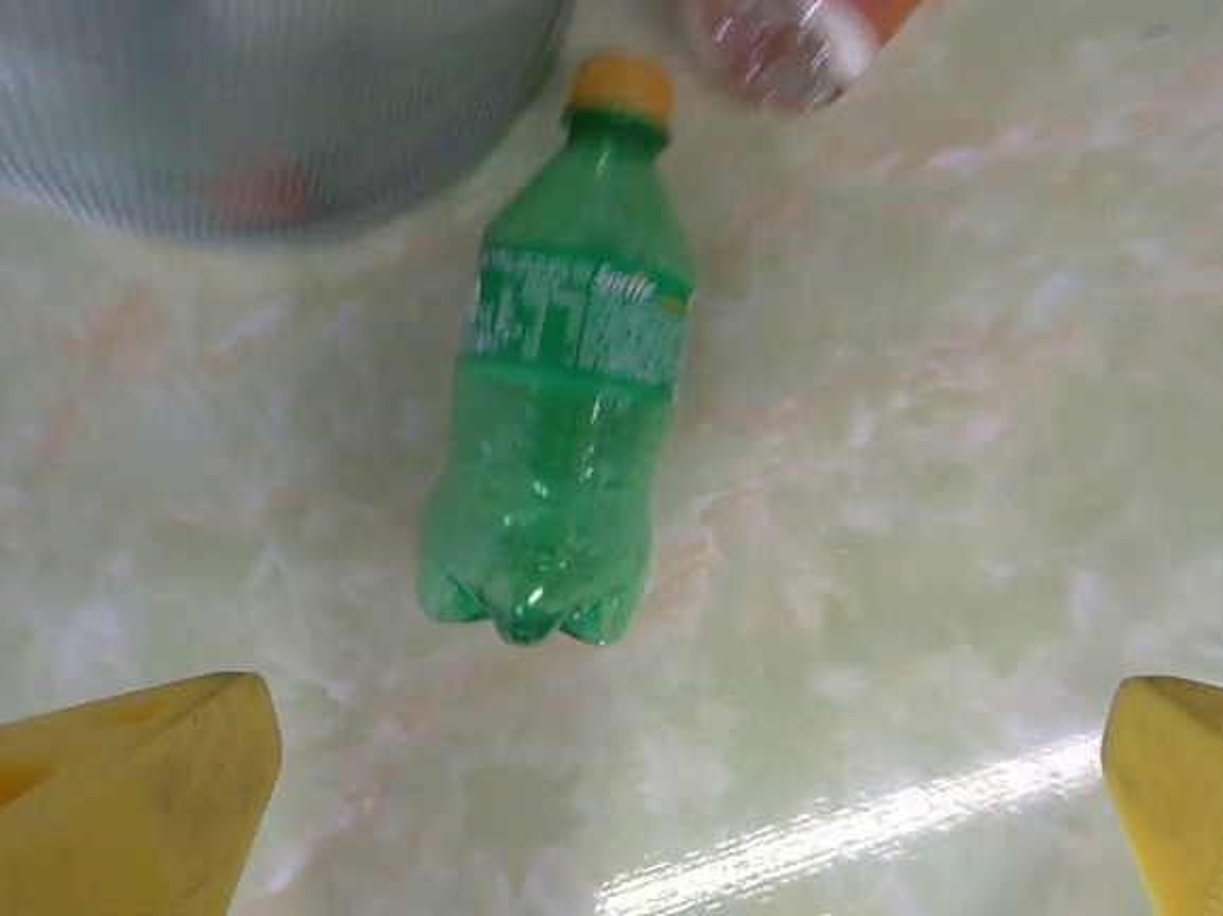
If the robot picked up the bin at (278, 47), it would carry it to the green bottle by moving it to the right in the frame.
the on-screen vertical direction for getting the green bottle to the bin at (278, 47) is up
